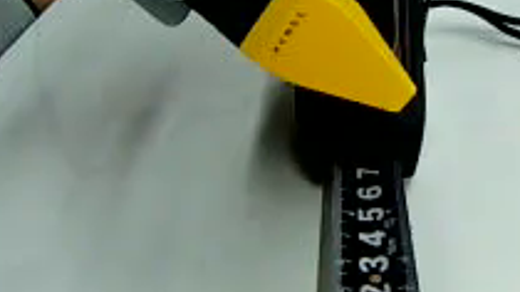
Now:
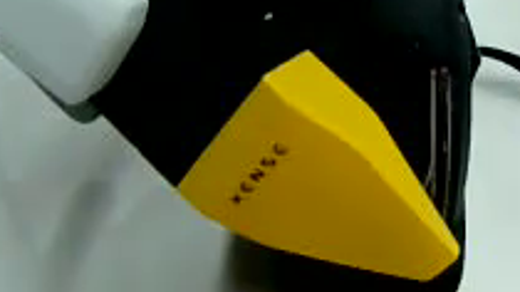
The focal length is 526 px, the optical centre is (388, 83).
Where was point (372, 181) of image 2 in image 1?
[357, 40]
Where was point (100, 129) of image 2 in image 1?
[154, 71]
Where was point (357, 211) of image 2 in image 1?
[349, 61]
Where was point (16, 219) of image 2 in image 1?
[89, 134]
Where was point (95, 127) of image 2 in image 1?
[150, 69]
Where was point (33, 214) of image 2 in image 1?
[103, 129]
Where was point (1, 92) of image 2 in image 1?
[64, 53]
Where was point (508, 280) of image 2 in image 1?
[467, 151]
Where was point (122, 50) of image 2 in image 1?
out of view
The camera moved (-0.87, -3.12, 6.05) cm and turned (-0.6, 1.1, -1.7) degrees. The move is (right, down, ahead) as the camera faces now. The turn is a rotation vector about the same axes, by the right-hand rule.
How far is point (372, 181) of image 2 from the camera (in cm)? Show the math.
Same point in image 1: (357, 40)
Lens distortion: small
With the camera's turn undone = (357, 40) rotated by (0.6, -1.1, 1.7) degrees = (348, 33)
Disparity in y = 33 - 181 = -148 px
Pixels from centre = 33 - 83 = -50 px
Depth = (focal length * move down - pixels from centre * move ahead) / disparity = (526 * (-3.12) - (-50) * 6.05) / (-148) = (-1641.12 - (-302.5)) / (-148) = -1338.62 / (-148) = 9.0 cm
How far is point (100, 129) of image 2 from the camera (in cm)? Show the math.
Same point in image 1: (154, 71)
Lens distortion: too large to triangulate
Depth ≈ 18.8 cm
